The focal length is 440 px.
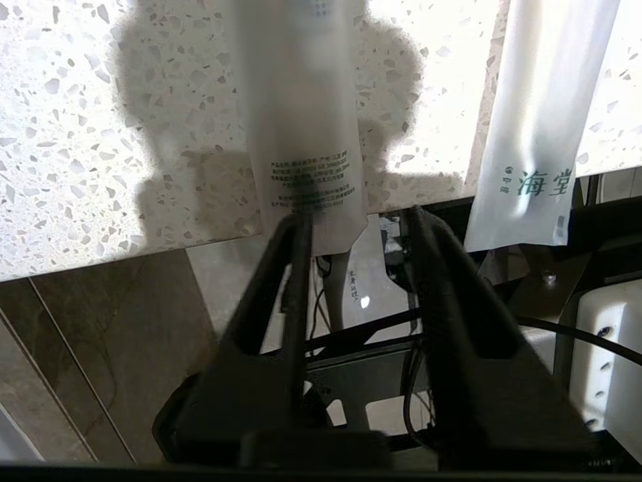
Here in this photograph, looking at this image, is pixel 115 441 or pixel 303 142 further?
pixel 115 441

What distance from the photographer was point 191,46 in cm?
13.0

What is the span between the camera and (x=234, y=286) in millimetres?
1250

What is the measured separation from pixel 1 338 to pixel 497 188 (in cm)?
55.0

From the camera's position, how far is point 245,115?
133 mm

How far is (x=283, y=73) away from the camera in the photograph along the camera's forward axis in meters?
0.123

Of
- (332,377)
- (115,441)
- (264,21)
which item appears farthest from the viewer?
(115,441)

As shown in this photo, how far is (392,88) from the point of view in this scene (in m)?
0.140

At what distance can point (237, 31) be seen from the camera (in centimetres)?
12.4

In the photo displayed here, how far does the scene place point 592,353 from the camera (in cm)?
31.0

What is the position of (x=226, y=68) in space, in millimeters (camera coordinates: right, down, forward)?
(-29, -53, 133)

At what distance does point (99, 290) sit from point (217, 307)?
0.601 meters

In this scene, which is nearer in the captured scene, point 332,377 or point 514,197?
point 514,197

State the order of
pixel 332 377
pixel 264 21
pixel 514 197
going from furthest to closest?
1. pixel 332 377
2. pixel 514 197
3. pixel 264 21

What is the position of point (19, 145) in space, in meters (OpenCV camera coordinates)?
(-0.096, -0.030, 0.139)

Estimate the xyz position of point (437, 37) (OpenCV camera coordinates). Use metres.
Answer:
(0.036, -0.063, 0.134)

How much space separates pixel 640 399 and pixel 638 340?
0.161ft

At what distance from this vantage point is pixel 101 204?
15.1 centimetres

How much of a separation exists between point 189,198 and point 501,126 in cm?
10.7

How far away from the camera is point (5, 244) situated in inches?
6.08

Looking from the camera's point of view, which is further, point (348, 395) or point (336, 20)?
point (348, 395)

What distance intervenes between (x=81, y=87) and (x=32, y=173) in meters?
0.035

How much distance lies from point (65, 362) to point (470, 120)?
23.83 inches
